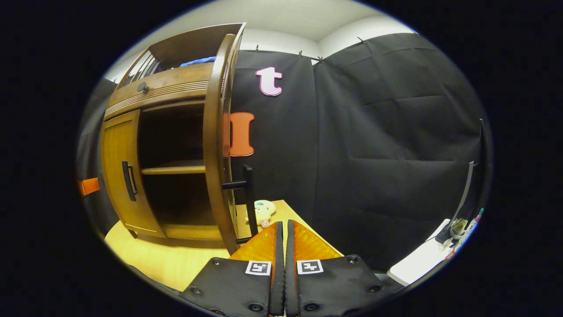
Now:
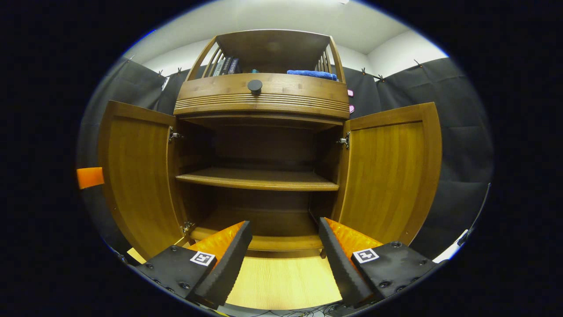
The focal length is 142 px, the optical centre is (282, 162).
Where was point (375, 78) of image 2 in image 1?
[314, 60]
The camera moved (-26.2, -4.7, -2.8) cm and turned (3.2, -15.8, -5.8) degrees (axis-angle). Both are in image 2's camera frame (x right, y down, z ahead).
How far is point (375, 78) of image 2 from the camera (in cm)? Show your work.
Same point in image 1: (314, 60)
Lens distortion: too large to triangulate
Depth: about 99.2 cm
